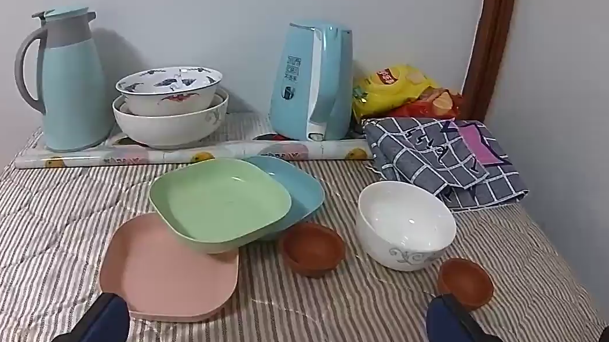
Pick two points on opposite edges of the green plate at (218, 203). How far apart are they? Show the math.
True size ≈ 13.6 cm
Edges: (166, 223), (278, 182)
Size in pixels = √((278 − 166)² + (223 − 182)²) = 119 px
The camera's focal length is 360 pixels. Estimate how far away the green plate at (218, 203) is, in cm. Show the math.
Depth = focal length × true size ÷ size in pixels = 360 × 13.6 ÷ 119 = 41.1 cm
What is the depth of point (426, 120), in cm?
56.1
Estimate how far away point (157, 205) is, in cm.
36.5
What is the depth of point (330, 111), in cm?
53.0
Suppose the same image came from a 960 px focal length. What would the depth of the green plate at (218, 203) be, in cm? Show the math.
Depth = focal length × true size ÷ size in pixels = 960 × 13.6 ÷ 119 = 109.7 cm
